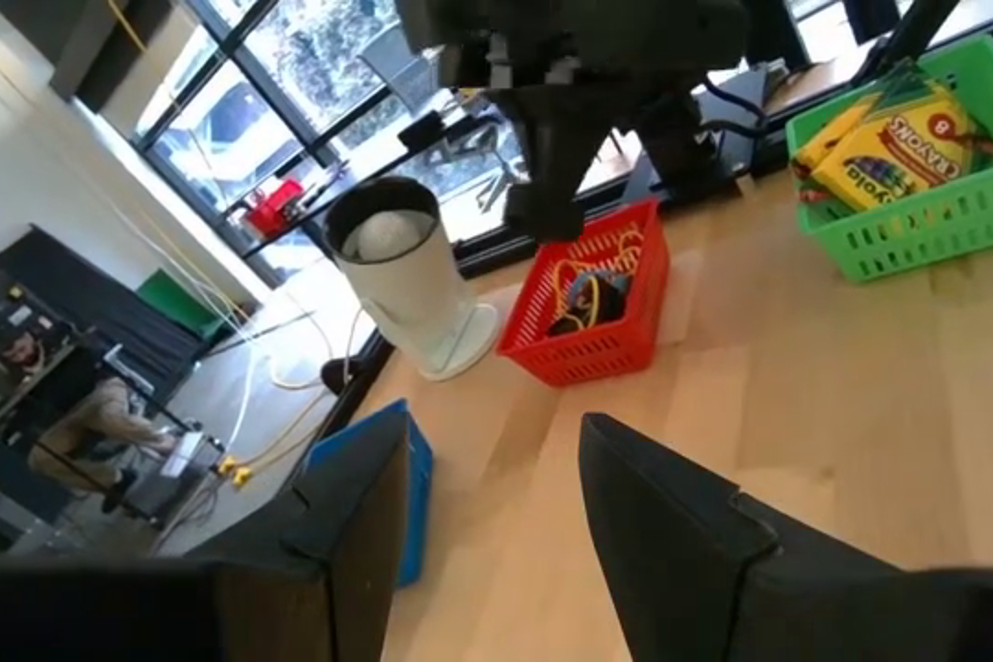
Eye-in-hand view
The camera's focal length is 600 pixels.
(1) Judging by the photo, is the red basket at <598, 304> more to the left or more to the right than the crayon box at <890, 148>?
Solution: left
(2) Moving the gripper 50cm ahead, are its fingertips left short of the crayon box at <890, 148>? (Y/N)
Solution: N
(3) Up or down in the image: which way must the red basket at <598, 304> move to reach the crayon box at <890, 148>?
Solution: up
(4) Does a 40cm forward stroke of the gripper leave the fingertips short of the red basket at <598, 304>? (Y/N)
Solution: N
